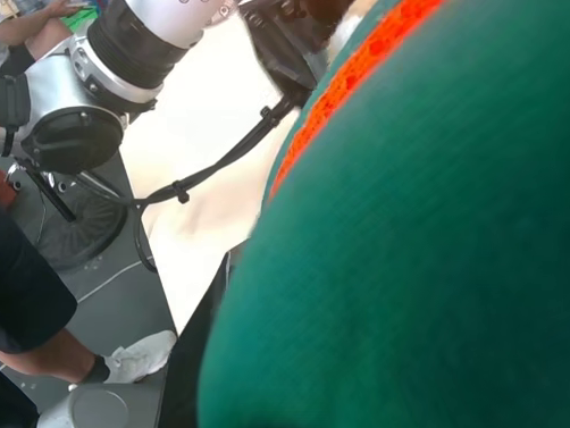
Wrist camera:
depth of point column 443, row 43:
56 mm
real distance point column 276, row 261 to point column 271, row 310:
7 mm
true distance point column 405, row 307 to point column 316, row 358:
14 mm
camera-to-point column 405, row 307 distance:
60 mm
point column 402, row 349 camera distance:
61 mm
